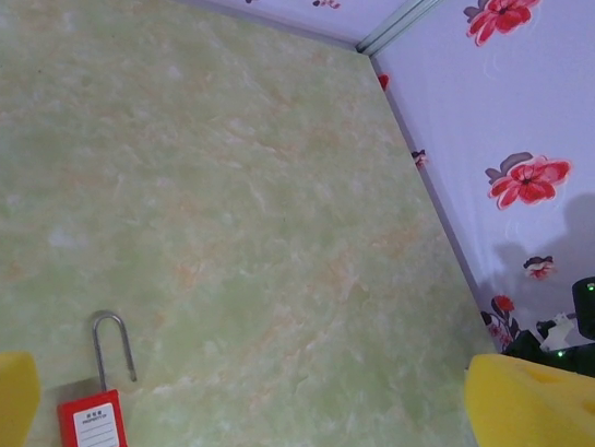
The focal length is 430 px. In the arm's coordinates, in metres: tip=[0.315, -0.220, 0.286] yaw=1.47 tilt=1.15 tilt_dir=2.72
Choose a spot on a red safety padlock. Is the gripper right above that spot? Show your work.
Red safety padlock: at (94, 438)
Going straight down, the gripper lands at: (18, 423)
Gap right in the picture ≈ 0.047 m
Gap up in the picture ≈ -0.007 m
Picture right, in the arm's axes = (cos(yaw), sin(yaw)) = (cos(1.47), sin(1.47)) = (0.101, 0.995)
Picture up, in the arm's axes = (-sin(yaw), cos(yaw)) = (-0.995, 0.101)
Move = gap right · picture right + gap up · picture up = 0.047 · (0.101, 0.995) + (-0.007) · (-0.995, 0.101) = (0.012, 0.046) m
Target = tip + move = (0.315, -0.220) + (0.012, 0.046) = (0.327, -0.174) m
Length of the move = √(0.012² + 0.046²) = 0.048 m
Lined up (within 0.02 m)? 0.048 ≥ 0.02, so no
